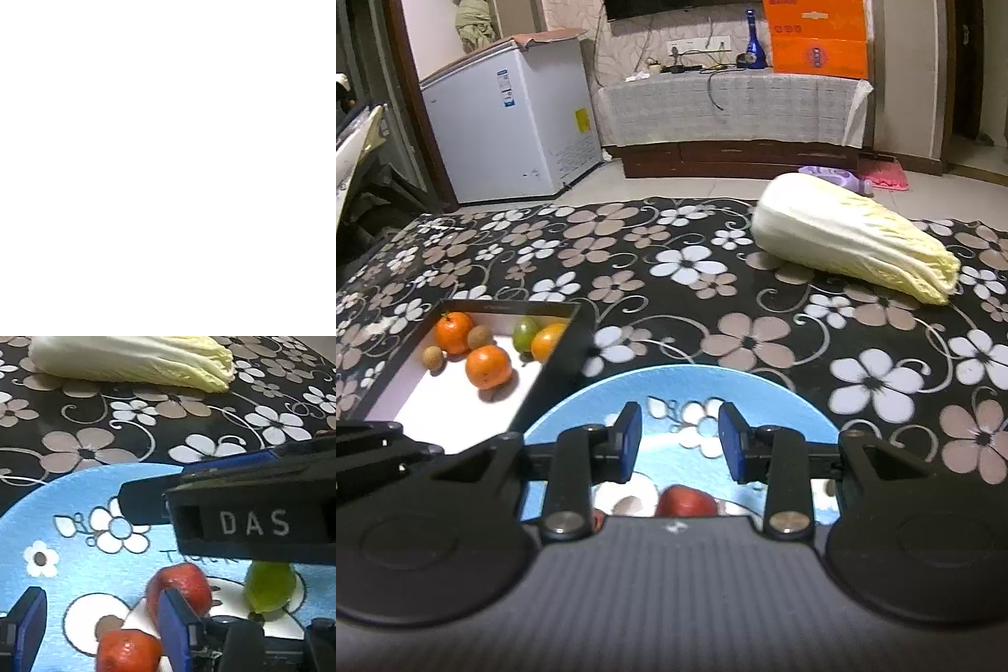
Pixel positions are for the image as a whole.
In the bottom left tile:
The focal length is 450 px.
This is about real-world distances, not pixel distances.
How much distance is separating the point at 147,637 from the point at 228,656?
0.405ft

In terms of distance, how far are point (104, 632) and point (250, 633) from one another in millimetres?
145

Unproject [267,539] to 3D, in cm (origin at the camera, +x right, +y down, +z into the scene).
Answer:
(2.4, 0.8, 10.6)

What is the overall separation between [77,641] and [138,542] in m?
0.079

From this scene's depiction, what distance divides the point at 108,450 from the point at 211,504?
0.248 meters

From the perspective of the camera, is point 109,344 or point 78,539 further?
point 109,344

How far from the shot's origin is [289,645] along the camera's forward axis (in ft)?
0.327

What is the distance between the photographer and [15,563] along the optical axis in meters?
0.225

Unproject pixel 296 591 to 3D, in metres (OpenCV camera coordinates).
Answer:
(0.080, 0.053, 0.263)

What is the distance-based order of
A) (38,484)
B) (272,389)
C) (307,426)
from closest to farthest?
(38,484) → (307,426) → (272,389)

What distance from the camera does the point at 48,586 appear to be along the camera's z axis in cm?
23.5

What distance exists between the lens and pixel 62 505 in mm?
259

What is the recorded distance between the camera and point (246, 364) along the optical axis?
0.547m

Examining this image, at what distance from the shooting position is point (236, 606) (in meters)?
0.257

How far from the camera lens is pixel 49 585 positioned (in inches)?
9.29

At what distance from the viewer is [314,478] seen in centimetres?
9.4

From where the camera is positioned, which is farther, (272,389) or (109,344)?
(272,389)
